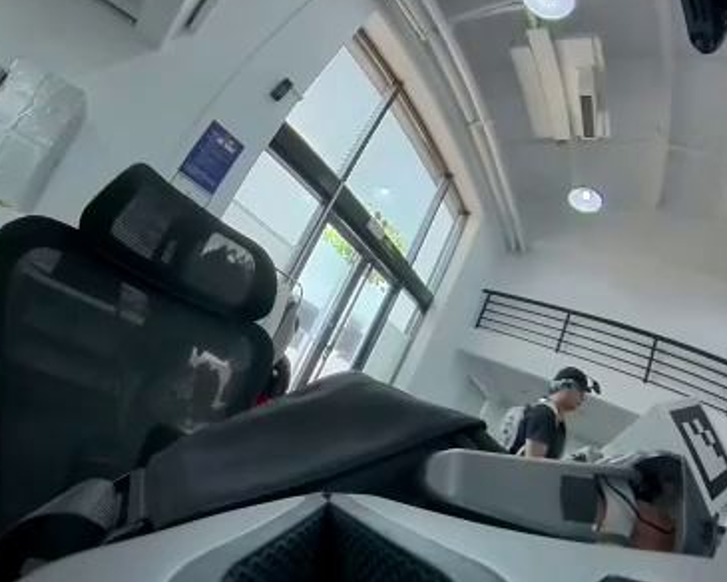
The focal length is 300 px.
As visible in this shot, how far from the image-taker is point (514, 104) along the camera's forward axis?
379.6 centimetres

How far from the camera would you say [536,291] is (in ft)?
16.986

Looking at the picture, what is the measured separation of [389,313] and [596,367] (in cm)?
340.2

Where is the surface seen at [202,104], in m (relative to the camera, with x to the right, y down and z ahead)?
(-1.037, -1.317, 1.779)

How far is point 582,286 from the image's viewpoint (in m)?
4.777

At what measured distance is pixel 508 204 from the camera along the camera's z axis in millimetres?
4910

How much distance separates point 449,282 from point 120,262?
188.58 inches

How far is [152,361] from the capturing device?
0.393m

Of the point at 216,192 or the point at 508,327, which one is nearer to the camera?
the point at 216,192

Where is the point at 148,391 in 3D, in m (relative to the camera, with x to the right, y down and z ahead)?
(-0.337, 0.148, 0.382)

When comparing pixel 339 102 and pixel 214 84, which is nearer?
pixel 214 84

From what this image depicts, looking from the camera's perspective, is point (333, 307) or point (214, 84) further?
point (333, 307)

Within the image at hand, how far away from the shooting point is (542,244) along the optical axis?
5505 mm

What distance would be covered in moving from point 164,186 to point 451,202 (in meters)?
5.071

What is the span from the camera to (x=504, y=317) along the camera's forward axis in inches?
207.73

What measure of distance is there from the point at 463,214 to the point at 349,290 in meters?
2.934

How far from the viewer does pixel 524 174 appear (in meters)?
5.036

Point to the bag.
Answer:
(303, 437)
